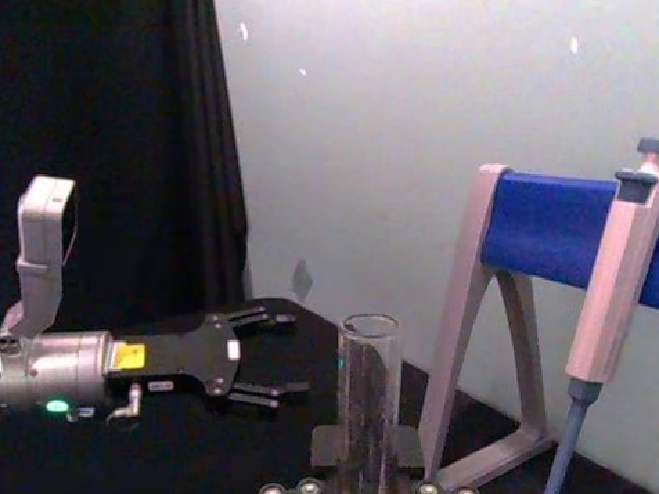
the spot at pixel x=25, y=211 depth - 12.3 inches
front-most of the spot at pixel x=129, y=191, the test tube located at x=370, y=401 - the test tube located at x=370, y=401
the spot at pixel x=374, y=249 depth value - 28.4 inches
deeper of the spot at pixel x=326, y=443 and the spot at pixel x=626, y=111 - the spot at pixel x=626, y=111
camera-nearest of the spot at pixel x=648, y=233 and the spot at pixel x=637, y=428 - the spot at pixel x=648, y=233
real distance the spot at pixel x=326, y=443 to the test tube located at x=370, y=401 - 0.8 inches
